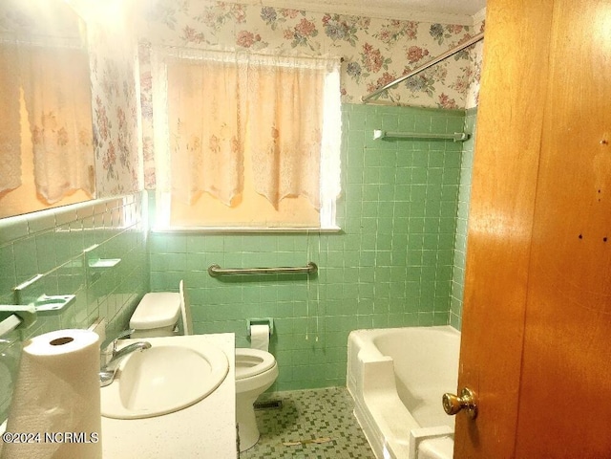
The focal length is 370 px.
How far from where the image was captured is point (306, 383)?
245 centimetres

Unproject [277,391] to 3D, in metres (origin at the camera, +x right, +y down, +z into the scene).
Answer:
(-0.19, 1.06, 2.42)

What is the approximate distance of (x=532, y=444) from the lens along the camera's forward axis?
648mm

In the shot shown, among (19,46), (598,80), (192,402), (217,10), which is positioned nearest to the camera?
(598,80)

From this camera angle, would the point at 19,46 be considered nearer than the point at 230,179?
Yes

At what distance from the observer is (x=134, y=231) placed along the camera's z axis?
6.12ft

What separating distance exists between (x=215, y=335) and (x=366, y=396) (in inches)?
41.7

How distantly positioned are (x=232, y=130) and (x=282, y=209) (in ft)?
1.79

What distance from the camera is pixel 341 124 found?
7.36 ft

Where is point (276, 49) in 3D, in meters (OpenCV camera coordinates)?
(-0.17, -1.04, 2.12)

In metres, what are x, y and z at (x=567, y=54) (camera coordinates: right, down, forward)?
(0.41, -0.28, 0.58)

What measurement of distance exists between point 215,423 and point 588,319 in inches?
32.0

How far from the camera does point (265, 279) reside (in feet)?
7.56

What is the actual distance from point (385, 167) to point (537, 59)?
66.7 inches

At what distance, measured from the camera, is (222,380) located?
1086 millimetres

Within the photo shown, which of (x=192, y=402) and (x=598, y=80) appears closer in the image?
(x=598, y=80)

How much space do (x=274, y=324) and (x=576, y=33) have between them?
209 centimetres

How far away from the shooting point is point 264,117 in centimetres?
211

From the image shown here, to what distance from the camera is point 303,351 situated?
2.42 metres

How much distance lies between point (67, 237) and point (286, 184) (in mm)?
1326

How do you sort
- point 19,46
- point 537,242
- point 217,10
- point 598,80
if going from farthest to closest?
1. point 217,10
2. point 19,46
3. point 537,242
4. point 598,80

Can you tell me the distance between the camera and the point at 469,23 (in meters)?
2.30
